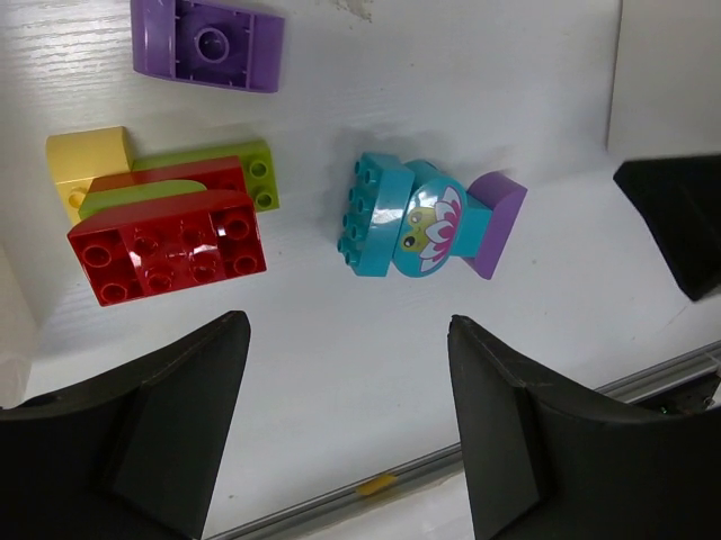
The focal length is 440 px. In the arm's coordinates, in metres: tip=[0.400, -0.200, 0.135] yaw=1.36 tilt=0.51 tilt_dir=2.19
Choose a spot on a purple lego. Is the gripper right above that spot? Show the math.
Purple lego: pixel (194, 42)
Where the gripper would land: (275, 204)
Error right in the image: about -0.031 m
Error up in the image: about 0.082 m
Image right, in the arm's axes = (cos(yaw), sin(yaw)) = (cos(1.36), sin(1.36)) = (0.209, 0.978)
Image up, in the arm's axes = (-sin(yaw), cos(yaw)) = (-0.978, 0.209)
Move = error right * image right + error up * image up = -0.031 * (0.209, 0.978) + 0.082 * (-0.978, 0.209) = (-0.087, -0.013) m
Goal = tip + move = (0.400, -0.200) + (-0.087, -0.013) = (0.313, -0.213) m
Distance to move = sqrt((-0.087)^2 + (-0.013)^2) = 0.088 m
Lined up (within 0.02 m)? 0.088 >= 0.02, so no
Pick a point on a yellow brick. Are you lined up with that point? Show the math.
Yellow brick: pixel (83, 156)
Where the gripper would land: (275, 204)
Error right in the image: about -0.084 m
Error up in the image: about 0.038 m
Image right, in the arm's axes = (cos(yaw), sin(yaw)) = (cos(1.36), sin(1.36)) = (0.209, 0.978)
Image up, in the arm's axes = (-sin(yaw), cos(yaw)) = (-0.978, 0.209)
Move = error right * image right + error up * image up = -0.084 * (0.209, 0.978) + 0.038 * (-0.978, 0.209) = (-0.055, -0.074) m
Goal = tip + move = (0.400, -0.200) + (-0.055, -0.074) = (0.345, -0.274) m
Distance to move = sqrt((-0.055)^2 + (-0.074)^2) = 0.092 m
Lined up (within 0.02 m)? 0.092 >= 0.02, so no
